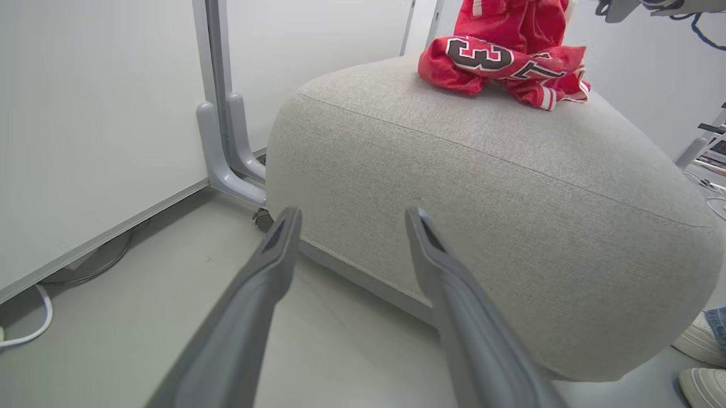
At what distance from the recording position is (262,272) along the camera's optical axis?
0.241 feet

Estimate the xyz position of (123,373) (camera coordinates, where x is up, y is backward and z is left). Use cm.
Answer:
(-24.4, -35.8, 32.5)

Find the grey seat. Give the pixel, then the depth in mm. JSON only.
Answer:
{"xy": [510, 187], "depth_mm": 273}

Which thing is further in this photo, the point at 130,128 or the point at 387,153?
the point at 130,128

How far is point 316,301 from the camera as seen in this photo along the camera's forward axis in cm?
49.4

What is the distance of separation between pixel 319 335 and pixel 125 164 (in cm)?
42.1

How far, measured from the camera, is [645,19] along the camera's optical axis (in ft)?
2.90

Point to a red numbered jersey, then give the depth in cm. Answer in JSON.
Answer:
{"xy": [499, 65], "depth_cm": 31.9}

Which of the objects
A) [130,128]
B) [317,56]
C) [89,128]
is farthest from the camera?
[317,56]

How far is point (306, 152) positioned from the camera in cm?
36.7

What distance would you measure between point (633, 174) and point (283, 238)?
344 millimetres

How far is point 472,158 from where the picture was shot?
0.944ft

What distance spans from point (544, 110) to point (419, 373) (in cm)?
41.4

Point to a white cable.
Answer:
(29,338)

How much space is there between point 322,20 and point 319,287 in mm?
704

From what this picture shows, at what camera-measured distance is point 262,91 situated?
2.190 ft

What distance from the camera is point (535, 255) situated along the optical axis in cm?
27.5

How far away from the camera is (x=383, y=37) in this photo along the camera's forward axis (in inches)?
44.98

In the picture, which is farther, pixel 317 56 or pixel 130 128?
pixel 317 56

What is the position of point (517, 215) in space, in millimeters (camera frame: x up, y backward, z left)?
(-19, -273, -156)
